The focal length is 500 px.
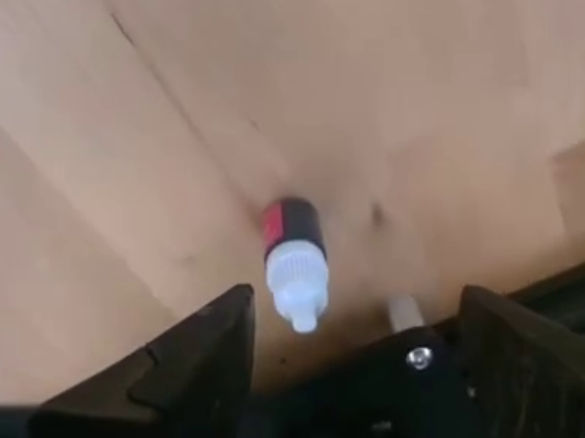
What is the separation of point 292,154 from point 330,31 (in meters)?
0.04

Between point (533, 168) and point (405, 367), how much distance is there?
78 millimetres

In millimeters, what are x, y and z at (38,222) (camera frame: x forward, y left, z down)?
(154, 78, 1)

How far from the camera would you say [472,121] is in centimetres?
14.7

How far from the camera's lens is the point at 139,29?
128mm

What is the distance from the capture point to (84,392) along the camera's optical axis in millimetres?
62

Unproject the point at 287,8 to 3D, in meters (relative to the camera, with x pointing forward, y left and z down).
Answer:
(0.128, 0.001, -0.053)

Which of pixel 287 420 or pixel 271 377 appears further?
pixel 271 377

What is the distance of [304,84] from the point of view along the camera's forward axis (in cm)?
13.8

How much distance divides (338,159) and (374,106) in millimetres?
19

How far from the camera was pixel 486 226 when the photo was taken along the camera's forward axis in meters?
0.17

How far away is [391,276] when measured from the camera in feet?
0.58

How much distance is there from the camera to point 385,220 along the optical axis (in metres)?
0.16

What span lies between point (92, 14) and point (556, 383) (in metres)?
0.13

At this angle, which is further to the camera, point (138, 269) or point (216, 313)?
point (138, 269)

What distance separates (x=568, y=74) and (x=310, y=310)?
101 millimetres

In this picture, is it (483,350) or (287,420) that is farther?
(287,420)

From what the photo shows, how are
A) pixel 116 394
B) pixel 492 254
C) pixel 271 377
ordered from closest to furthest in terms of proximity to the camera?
1. pixel 116 394
2. pixel 492 254
3. pixel 271 377

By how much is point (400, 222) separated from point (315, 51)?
6.2cm

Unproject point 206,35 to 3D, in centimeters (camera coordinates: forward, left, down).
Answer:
(13.0, 2.2, -4.7)

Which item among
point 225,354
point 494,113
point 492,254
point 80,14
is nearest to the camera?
point 225,354

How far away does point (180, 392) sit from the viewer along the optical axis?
0.208 feet

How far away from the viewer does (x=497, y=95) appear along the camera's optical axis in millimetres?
143
